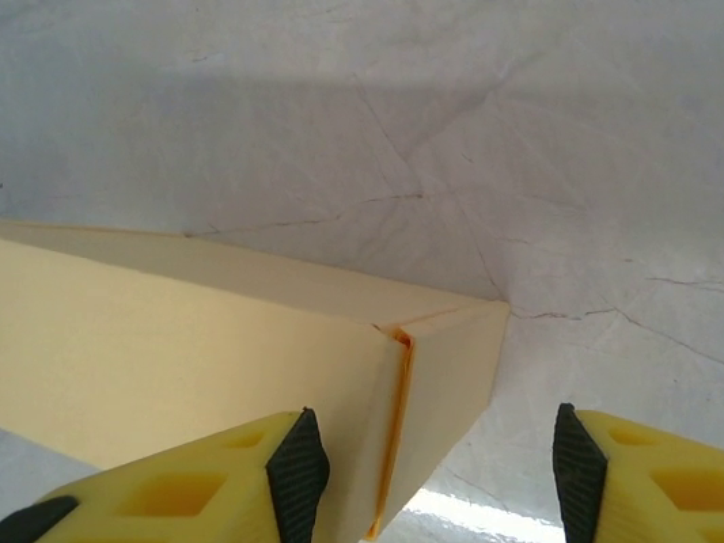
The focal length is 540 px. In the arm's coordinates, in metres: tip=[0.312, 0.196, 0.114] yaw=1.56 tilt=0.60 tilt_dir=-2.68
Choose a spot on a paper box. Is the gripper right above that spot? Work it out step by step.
Paper box: at (146, 344)
Spot straight below the gripper: (523, 352)
Offset right in the image ≈ -0.074 m
Offset up in the image ≈ 0.012 m
Image right, in the arm's axes = (cos(yaw), sin(yaw)) = (cos(1.56), sin(1.56)) = (0.011, 1.000)
Image up, in the arm's axes = (-sin(yaw), cos(yaw)) = (-1.000, 0.011)
Move = offset right · image right + offset up · image up = -0.074 · (0.011, 1.000) + 0.012 · (-1.000, 0.011) = (-0.013, -0.074) m
Target = tip + move = (0.312, 0.196) + (-0.013, -0.074) = (0.299, 0.122) m
Length of the move = √((-0.013)² + (-0.074)²) = 0.075 m
Lined up (within 0.02 m)? 0.075 ≥ 0.02, so no
